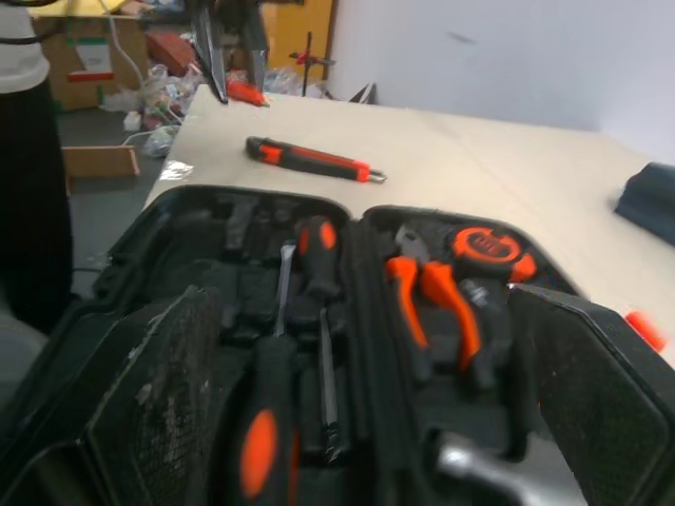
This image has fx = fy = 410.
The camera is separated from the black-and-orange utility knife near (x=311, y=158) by 0.455 m.
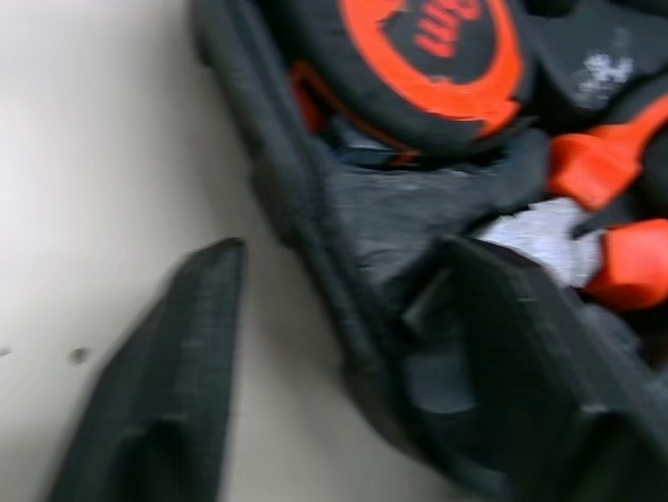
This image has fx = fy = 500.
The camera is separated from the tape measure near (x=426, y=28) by 0.109 m.
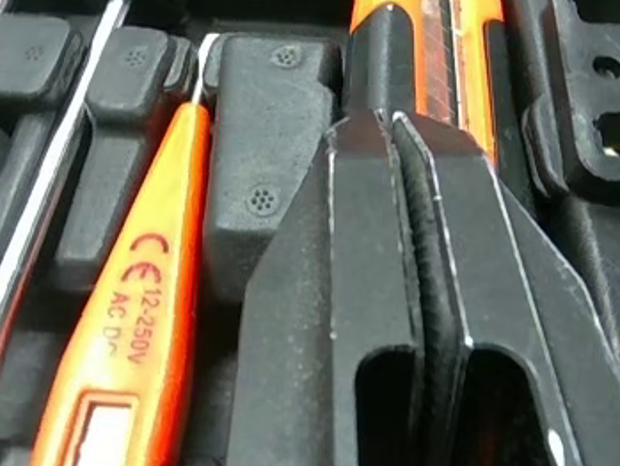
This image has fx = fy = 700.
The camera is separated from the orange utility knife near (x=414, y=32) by 0.114 m.
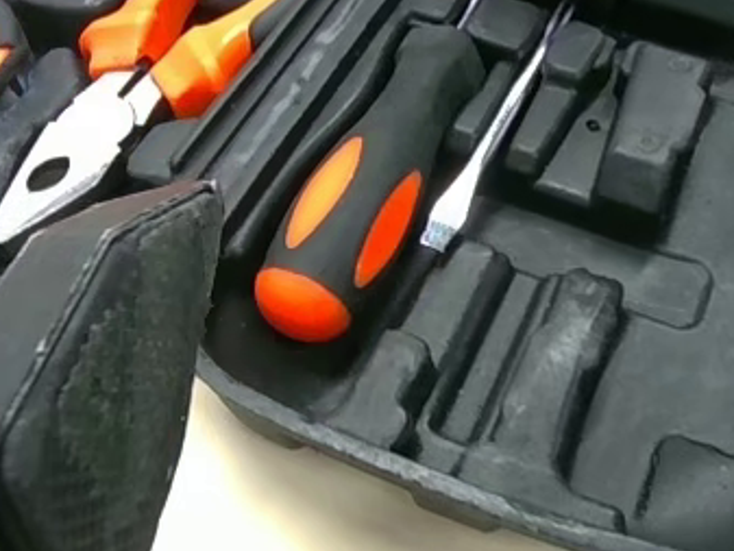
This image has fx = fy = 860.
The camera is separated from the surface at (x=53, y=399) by 0.065 m.
